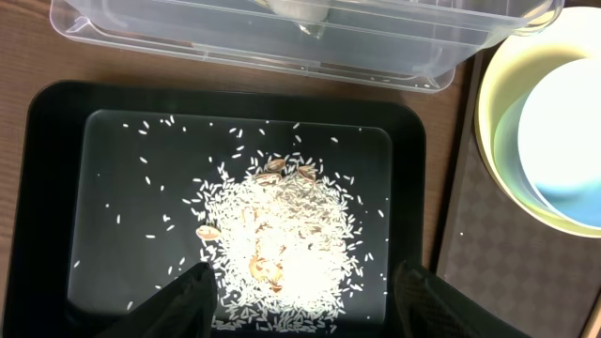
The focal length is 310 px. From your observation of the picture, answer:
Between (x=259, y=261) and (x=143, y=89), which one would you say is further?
(x=259, y=261)

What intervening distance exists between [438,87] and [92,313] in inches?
12.89

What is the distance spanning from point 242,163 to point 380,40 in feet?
0.44

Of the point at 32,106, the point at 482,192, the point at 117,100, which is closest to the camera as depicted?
the point at 32,106

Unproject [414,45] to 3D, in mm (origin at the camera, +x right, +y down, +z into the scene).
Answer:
(72, -80, 196)

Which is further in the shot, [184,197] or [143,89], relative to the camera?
[184,197]

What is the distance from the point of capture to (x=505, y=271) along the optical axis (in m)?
0.25

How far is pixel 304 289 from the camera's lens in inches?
9.38

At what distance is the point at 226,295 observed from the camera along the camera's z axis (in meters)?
0.23

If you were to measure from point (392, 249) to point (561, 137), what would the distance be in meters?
0.17

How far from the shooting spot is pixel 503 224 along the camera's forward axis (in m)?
0.25

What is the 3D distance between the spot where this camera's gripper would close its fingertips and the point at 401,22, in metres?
0.14

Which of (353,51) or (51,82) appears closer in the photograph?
(353,51)

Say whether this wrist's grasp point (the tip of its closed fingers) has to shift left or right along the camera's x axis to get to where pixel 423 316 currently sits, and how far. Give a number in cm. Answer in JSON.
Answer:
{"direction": "right", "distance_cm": 3.2}

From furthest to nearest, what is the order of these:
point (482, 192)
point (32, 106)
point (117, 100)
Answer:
point (482, 192)
point (117, 100)
point (32, 106)

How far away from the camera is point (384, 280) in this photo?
0.24m

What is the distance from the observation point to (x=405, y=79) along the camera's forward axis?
252 mm

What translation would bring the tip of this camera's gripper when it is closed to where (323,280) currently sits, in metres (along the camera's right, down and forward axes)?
(0.017, 0.053, 0.144)

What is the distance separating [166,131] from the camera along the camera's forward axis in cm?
24.2

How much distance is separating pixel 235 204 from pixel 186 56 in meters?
0.13

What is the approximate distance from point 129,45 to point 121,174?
0.10 metres

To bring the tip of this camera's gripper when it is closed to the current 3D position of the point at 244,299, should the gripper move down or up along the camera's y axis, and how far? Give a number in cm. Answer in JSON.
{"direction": "down", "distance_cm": 6.7}

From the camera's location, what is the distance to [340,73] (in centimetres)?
24.9

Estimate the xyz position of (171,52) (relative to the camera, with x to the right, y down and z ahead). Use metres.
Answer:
(-0.107, -0.095, 0.245)

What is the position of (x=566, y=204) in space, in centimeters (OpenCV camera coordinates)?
(21.0, 2.7, 24.0)

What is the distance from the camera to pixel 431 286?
74 millimetres

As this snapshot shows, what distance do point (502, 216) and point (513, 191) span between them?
0.096 feet
